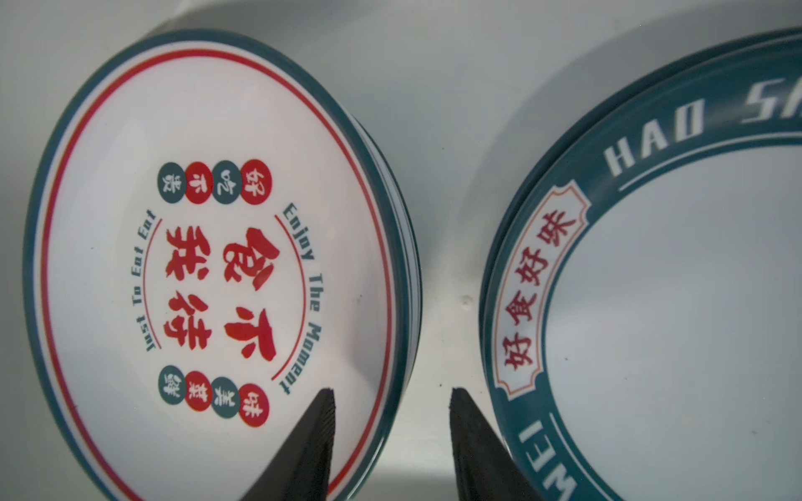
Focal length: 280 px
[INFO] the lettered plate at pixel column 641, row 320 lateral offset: Right: 9 cm.
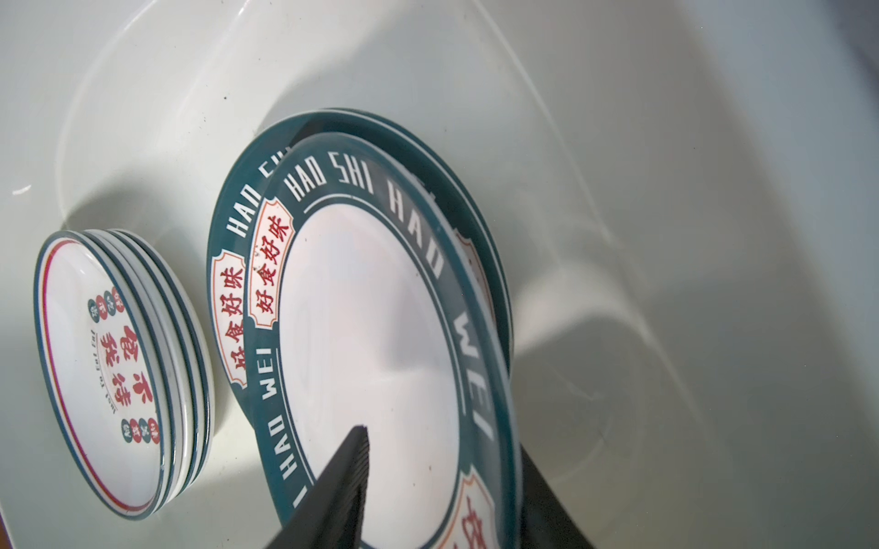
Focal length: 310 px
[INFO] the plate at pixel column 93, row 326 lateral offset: Left: 28 cm.
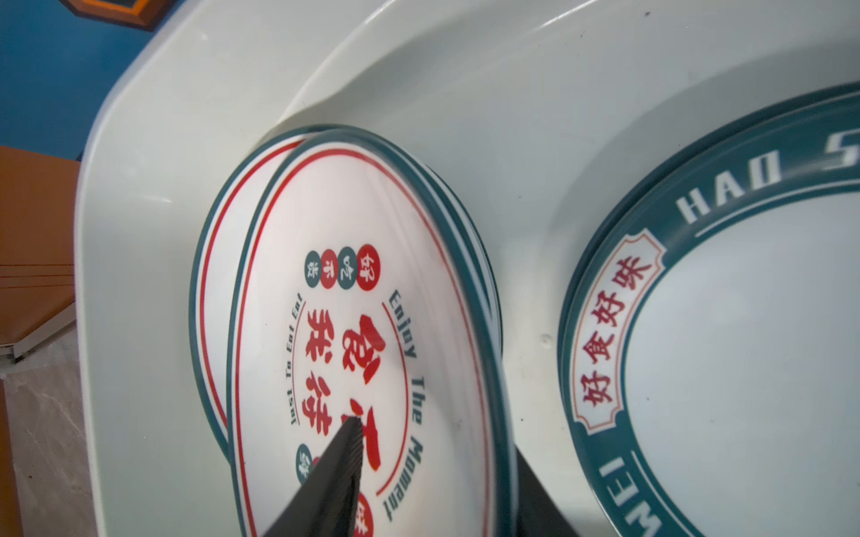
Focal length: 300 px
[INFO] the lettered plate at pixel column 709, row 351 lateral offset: Right: 11 cm.
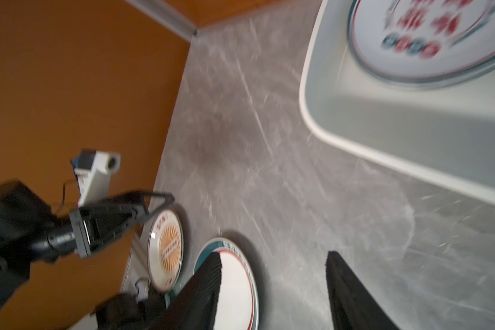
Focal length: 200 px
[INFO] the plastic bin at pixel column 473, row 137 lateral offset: Right: 23 cm.
